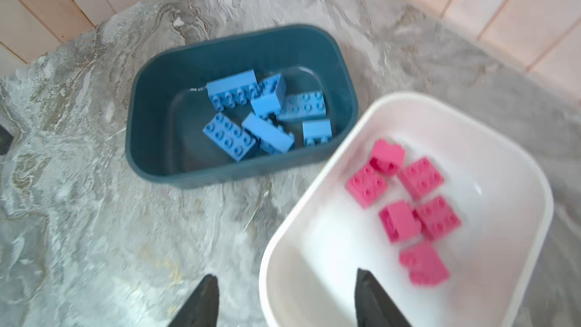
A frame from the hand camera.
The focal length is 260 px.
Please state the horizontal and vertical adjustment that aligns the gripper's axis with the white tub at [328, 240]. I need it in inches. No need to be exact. Right: 2 in / down: 5 in
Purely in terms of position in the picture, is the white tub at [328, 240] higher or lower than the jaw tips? Higher
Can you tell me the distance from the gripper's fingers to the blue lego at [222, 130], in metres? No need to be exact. 0.24 m
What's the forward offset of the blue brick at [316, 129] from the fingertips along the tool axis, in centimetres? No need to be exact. 20 cm
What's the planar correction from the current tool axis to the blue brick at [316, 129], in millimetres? Right: 41 mm / down: 31 mm
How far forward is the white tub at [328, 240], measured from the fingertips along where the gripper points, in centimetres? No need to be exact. 13 cm
